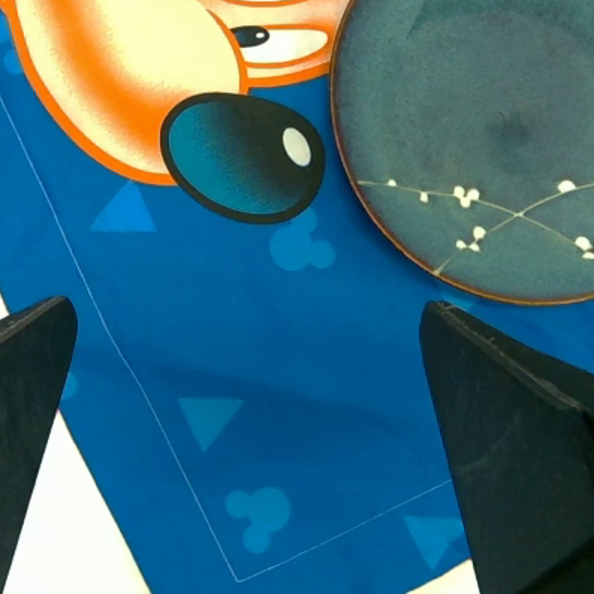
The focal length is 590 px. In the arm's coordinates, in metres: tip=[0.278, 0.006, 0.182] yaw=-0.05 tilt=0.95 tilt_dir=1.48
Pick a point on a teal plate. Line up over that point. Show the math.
Teal plate: pixel (536, 92)
Going straight down, the gripper lands at: (240, 295)
Gap right in the image ≈ 0.160 m
Gap up in the image ≈ 0.111 m
Image right, in the arm's axes = (cos(yaw), sin(yaw)) = (cos(-0.05), sin(-0.05)) = (0.999, -0.050)
Image up, in the arm's axes = (-sin(yaw), cos(yaw)) = (0.050, 0.999)
Move = gap right × image right + gap up × image up = 0.160 × (0.999, -0.050) + 0.111 × (0.050, 0.999) = (0.165, 0.103) m
Target = tip + move = (0.278, 0.006) + (0.165, 0.103) = (0.443, 0.109) m
Length of the move = √(0.165² + 0.103²) = 0.195 m
Lined up before the move (within 0.02 m)? 0.195 ≥ 0.02, so no
